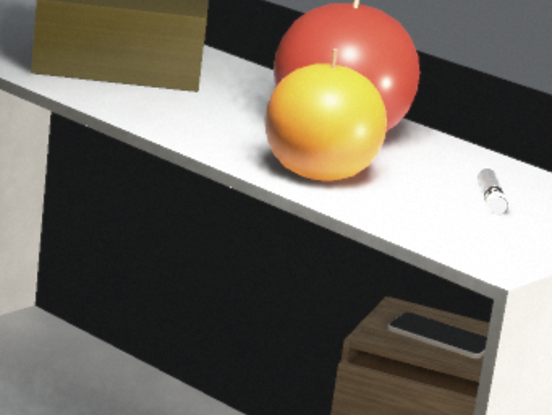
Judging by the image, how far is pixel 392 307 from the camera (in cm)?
282.3

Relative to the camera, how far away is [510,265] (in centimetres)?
96.4

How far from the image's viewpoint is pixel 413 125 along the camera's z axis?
1158mm

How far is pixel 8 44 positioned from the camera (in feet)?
3.983

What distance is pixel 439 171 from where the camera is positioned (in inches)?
42.73

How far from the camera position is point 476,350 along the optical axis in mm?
2693

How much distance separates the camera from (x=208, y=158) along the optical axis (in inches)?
41.69
